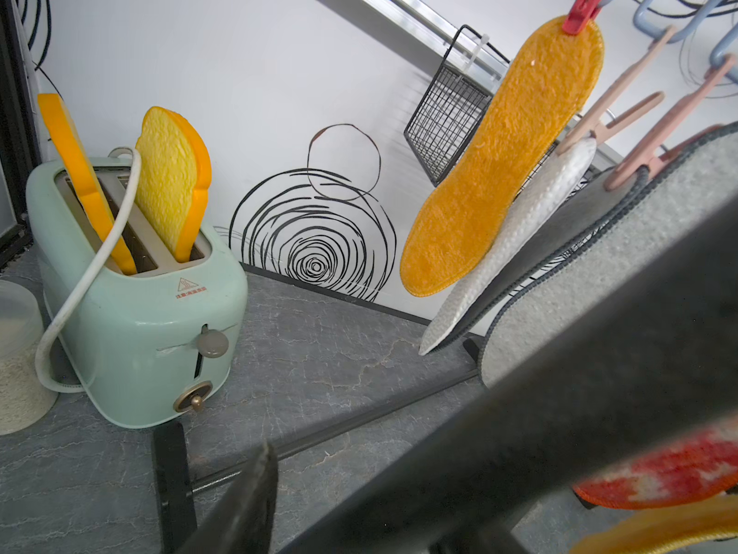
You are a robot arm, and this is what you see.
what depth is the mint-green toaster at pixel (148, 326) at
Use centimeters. 22 cm
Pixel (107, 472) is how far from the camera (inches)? 11 in
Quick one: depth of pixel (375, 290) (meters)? 0.65 m
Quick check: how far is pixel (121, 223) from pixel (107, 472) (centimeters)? 22 cm
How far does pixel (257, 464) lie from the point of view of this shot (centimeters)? 8 cm
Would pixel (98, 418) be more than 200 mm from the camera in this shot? yes
